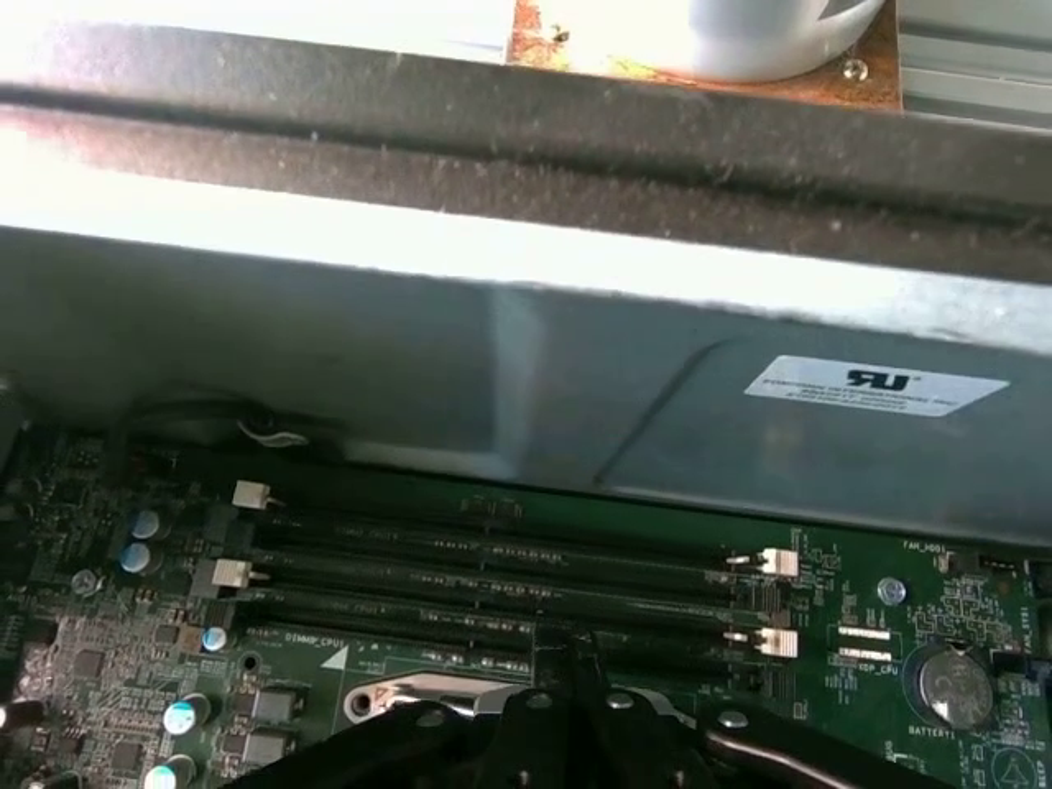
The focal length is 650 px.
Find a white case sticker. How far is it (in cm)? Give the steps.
Pixel: (852, 385)
Opposite edges: (762, 374), (977, 400)
Span in pixels = √((977 − 762)² + (400 − 374)²) = 217 px
Actual span ≈ 3.0 cm
Distance from the camera = focal length × actual span / span in pixels = 650 × 3.0 / 217 = 9.0 cm
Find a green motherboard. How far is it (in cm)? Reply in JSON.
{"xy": [257, 584], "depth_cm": 17.3}
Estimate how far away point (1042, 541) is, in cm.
18.1
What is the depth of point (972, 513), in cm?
16.0
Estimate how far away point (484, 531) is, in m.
0.187
